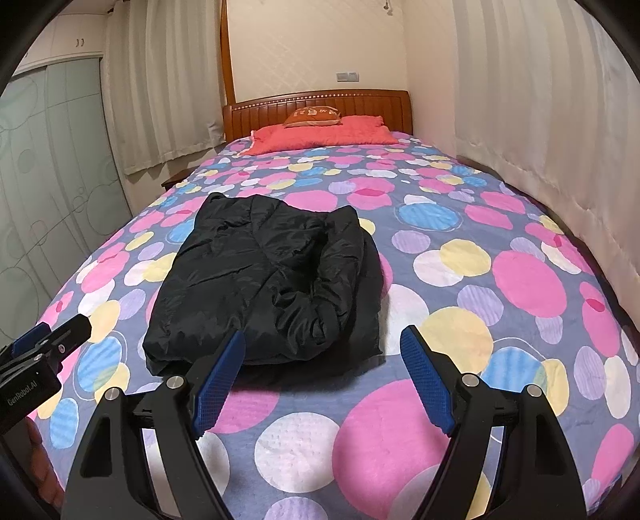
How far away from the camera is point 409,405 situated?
213 mm

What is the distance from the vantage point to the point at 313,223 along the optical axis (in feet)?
1.075

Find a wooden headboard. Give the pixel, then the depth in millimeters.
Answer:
(317, 98), 1482 millimeters

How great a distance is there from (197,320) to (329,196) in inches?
20.04

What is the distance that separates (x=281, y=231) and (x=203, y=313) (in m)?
0.150

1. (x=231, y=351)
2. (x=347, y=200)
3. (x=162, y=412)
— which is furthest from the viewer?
(x=347, y=200)

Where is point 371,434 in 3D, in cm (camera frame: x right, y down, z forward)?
(4.5, 15.7, 19.3)

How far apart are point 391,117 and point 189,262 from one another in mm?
1800

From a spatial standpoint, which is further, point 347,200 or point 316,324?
point 347,200

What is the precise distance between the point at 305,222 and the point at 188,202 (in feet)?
2.086

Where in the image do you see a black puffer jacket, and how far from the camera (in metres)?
(272, 280), 0.237 metres

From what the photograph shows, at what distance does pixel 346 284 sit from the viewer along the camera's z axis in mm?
260

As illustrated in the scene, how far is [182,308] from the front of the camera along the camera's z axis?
0.706 feet

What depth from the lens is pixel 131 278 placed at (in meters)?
0.404

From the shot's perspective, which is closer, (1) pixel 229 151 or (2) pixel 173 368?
(2) pixel 173 368

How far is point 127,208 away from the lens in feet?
6.378

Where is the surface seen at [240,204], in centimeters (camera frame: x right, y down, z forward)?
(-12.7, -9.9, 35.1)

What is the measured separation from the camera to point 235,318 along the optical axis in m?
0.197

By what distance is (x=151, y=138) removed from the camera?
4.982ft
